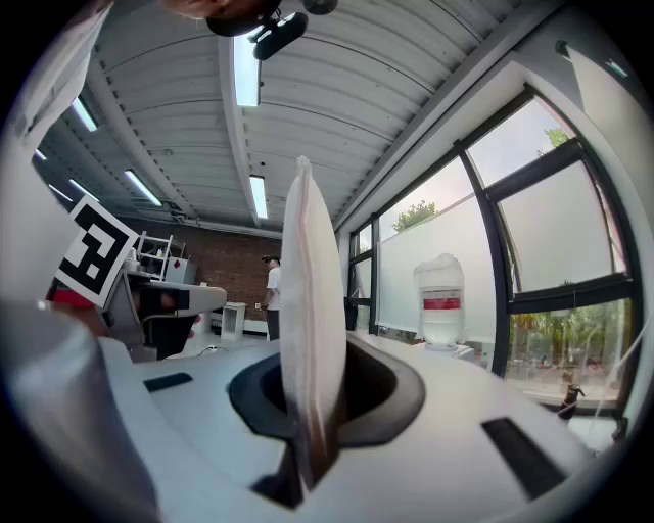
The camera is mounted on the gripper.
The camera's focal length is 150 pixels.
[request] What depth would a depth sensor at the camera report for the surface at (207, 206) in m?
[reply] 3.02 metres.
[request] What's the camera depth reading for the surface at (230, 284) in m?
[reply] 3.30 metres.
[request] is the surface at (367, 266) further away than 2 metres from cam
Yes or no?
[reply] Yes.
[request] What depth does the camera see the surface at (408, 231) at in m?
[reply] 1.85 metres.
[request] If you measured from the camera, would the surface at (230, 219) or the surface at (362, 311) be closer?
[reply] The surface at (362, 311).
[request] The surface at (368, 253) is how far from the camera in m?
[reply] 2.71 metres.
[request] In three-dimensional space, how far apart are the surface at (230, 284) and the surface at (230, 219) in m?
[reply] 1.68 metres.
